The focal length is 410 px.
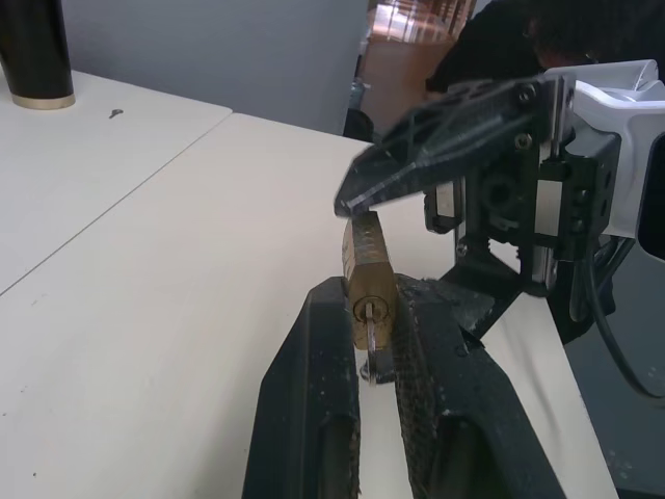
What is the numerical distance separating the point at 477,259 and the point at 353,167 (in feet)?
0.244

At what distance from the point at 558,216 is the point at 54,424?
0.245 metres

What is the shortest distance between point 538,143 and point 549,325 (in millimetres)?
253

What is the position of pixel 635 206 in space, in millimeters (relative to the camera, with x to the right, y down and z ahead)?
(104, -16, 138)

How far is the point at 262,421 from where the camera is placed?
0.064 m

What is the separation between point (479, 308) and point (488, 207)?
1.40 inches

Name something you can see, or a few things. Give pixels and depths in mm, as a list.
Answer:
- brass padlock (366, 272): 90 mm
- key (371, 347): 92 mm

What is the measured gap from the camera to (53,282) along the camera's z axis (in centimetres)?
27.6

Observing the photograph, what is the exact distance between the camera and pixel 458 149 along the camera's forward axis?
0.351 ft

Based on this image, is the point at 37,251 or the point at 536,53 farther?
the point at 536,53

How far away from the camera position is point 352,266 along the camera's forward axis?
92mm

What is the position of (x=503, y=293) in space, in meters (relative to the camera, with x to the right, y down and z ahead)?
(0.063, 0.015, 0.149)

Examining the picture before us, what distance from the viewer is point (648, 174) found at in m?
0.129

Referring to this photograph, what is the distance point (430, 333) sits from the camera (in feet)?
0.234

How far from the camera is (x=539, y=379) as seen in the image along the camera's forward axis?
0.286m

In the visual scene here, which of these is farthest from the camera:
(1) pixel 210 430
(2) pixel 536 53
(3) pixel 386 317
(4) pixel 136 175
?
(2) pixel 536 53

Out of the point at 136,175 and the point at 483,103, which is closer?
the point at 483,103

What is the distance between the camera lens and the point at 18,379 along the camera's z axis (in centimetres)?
21.6
